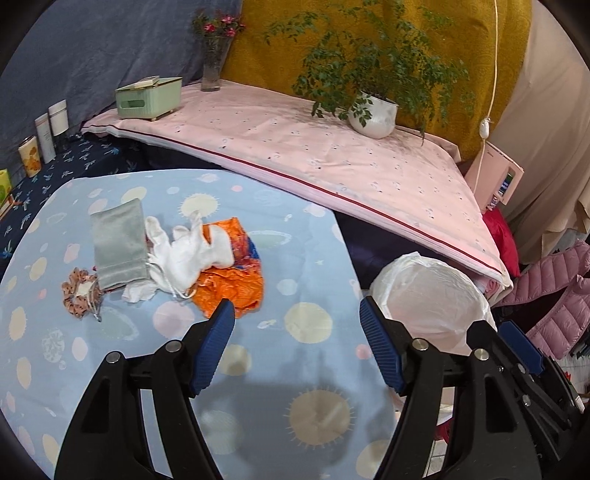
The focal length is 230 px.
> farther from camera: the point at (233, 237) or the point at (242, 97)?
point at (242, 97)
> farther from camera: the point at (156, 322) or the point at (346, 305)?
point at (346, 305)
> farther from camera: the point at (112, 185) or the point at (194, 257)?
point at (112, 185)
